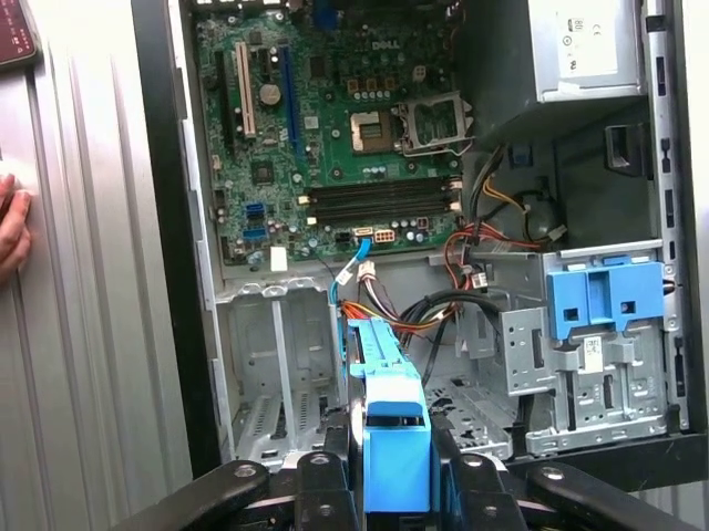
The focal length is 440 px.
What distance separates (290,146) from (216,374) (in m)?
0.241

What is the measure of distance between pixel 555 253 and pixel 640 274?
0.061 m

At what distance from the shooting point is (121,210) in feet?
1.419

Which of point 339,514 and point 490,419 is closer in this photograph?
point 339,514

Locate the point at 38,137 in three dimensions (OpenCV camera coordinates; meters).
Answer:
(-0.309, -0.130, 0.423)

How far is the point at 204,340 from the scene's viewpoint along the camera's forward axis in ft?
0.898

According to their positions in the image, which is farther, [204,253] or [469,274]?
[469,274]

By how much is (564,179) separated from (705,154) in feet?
0.508

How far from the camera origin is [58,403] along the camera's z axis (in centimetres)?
43.2

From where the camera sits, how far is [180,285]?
27.1 cm

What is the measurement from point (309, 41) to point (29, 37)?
0.861 feet

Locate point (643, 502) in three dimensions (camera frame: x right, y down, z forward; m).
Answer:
(0.062, 0.050, 0.093)

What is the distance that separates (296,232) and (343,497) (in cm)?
35.3

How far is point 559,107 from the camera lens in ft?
1.063

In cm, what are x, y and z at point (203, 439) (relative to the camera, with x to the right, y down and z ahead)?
(-9.6, 10.7, 27.6)

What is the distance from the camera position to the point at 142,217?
435 millimetres

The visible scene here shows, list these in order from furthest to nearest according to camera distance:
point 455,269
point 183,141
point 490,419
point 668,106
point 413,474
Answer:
1. point 455,269
2. point 490,419
3. point 668,106
4. point 183,141
5. point 413,474

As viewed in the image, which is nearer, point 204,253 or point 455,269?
point 204,253

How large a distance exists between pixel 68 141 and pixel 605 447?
53.9 cm

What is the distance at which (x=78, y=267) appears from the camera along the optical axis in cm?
43.1

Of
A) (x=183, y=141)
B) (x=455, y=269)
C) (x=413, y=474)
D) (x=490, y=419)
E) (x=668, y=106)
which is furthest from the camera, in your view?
(x=455, y=269)

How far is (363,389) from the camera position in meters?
0.162

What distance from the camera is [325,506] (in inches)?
3.55
